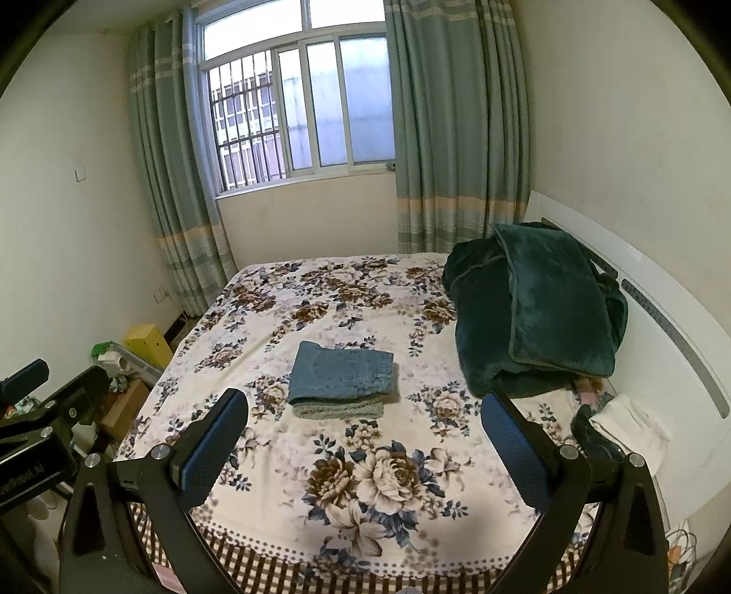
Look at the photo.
Any dark green blanket in view? Yes or no?
yes

Pixel [565, 251] and pixel [313, 96]: distance in feet?
about 5.8 feet

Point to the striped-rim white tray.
I can't find the striped-rim white tray in this picture.

